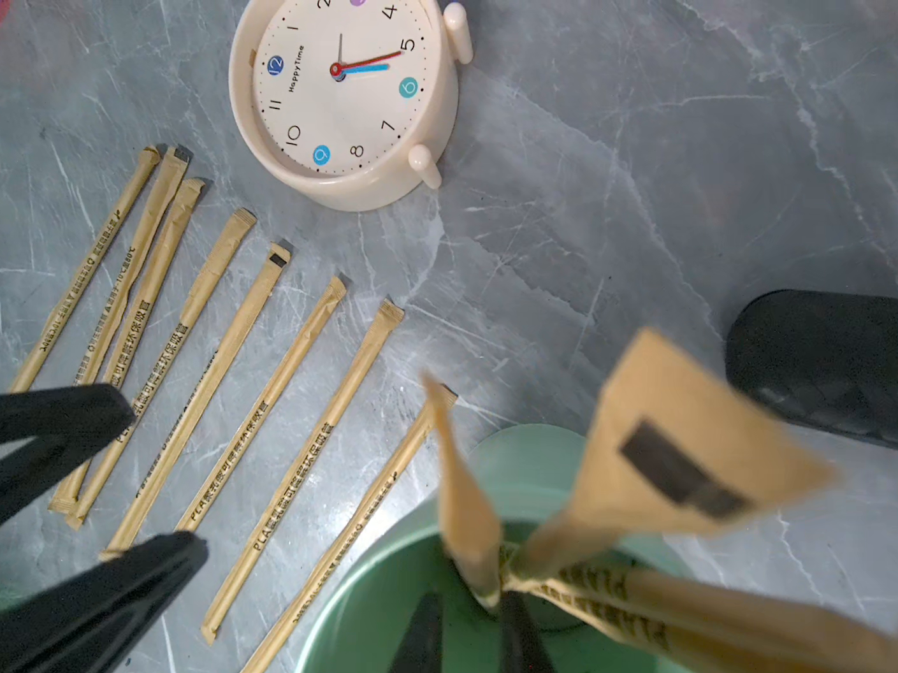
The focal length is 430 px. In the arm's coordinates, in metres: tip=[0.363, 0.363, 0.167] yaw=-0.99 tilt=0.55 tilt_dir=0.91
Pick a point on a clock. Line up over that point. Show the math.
Clock: at (342, 70)
Where the gripper would land: (459, 616)
Error right in the image ~ -0.087 m
Error up in the image ~ 0.208 m
Image right, in the arm's axes = (cos(yaw), sin(yaw)) = (cos(-0.99), sin(-0.99)) = (0.549, -0.836)
Image up, in the arm's axes = (-sin(yaw), cos(yaw)) = (0.836, 0.549)
Move = error right * image right + error up * image up = -0.087 * (0.549, -0.836) + 0.208 * (0.836, 0.549) = (0.126, 0.187) m
Target = tip + move = (0.363, 0.363) + (0.126, 0.187) = (0.489, 0.550) m
Distance to move = sqrt(0.126**2 + 0.187**2) = 0.225 m
Lined up before the move (within 0.02 m)? 0.225 >= 0.02, so no
